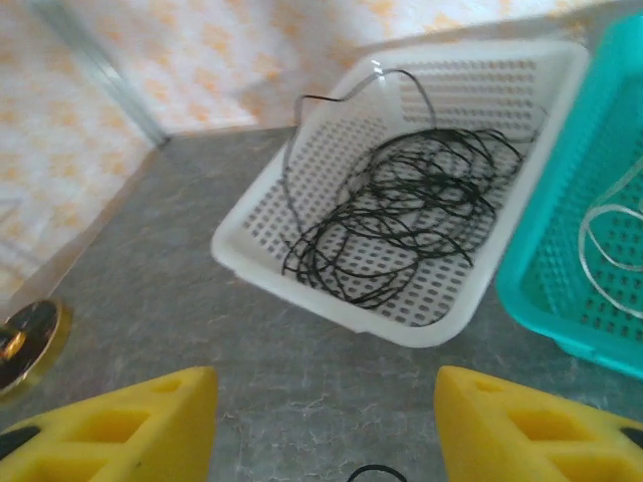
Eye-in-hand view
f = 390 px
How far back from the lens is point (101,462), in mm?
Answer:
56
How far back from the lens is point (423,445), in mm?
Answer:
309
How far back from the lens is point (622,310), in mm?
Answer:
309
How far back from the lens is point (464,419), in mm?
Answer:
76
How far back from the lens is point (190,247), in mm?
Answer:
580
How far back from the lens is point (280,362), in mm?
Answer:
404
